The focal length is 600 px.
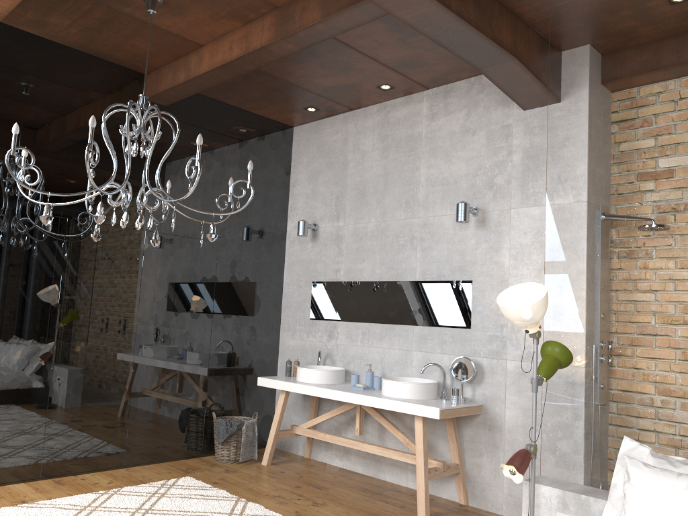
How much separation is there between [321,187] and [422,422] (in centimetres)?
268

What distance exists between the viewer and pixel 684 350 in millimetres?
3021

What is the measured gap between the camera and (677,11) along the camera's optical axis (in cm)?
323

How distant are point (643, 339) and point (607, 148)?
1.09 metres

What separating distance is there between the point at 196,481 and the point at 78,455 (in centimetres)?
96

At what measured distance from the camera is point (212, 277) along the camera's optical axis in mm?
5632

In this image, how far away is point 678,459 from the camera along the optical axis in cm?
281

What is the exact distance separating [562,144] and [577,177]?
9.2 inches

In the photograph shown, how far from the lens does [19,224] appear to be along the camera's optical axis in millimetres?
4436

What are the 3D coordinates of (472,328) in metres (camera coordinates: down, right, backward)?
(0.54, 1.00, -4.61)

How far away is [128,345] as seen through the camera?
501 cm

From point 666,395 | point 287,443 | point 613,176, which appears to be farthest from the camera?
point 287,443

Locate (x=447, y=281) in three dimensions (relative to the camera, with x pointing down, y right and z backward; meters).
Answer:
(0.19, 0.84, -4.81)

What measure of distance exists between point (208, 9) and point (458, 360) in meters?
3.08

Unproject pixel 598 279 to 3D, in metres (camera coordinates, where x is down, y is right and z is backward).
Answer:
(0.12, 1.44, -3.36)

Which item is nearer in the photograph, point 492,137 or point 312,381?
point 492,137

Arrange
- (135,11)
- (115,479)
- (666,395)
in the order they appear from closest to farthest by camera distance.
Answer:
(666,395) → (135,11) → (115,479)

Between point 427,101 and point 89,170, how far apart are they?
3059mm

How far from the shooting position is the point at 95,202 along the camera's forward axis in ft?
15.9

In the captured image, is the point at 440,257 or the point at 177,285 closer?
the point at 440,257

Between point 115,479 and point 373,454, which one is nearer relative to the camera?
point 115,479

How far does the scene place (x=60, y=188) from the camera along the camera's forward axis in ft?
15.3

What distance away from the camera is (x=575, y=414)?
337cm
